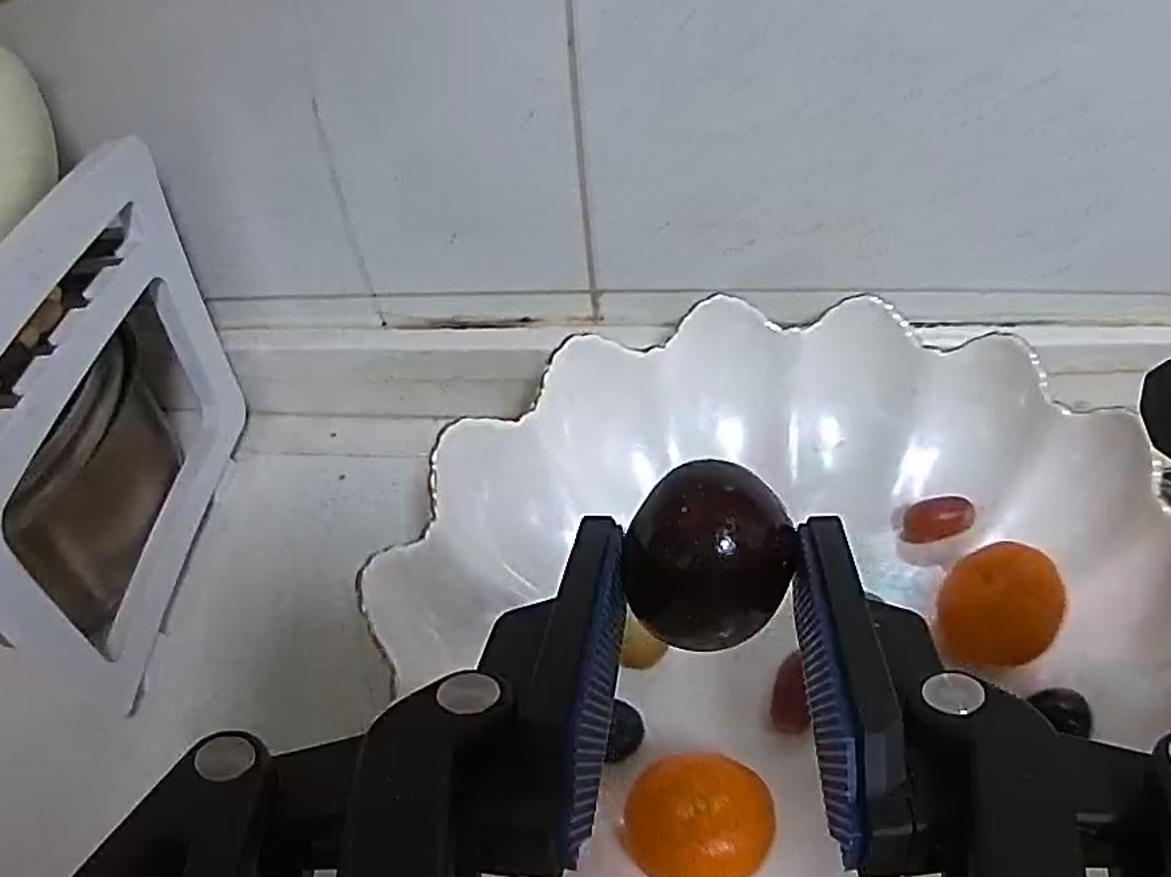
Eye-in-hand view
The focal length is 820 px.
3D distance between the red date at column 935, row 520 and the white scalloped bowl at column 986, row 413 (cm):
5
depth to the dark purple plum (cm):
11
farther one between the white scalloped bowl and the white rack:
white scalloped bowl
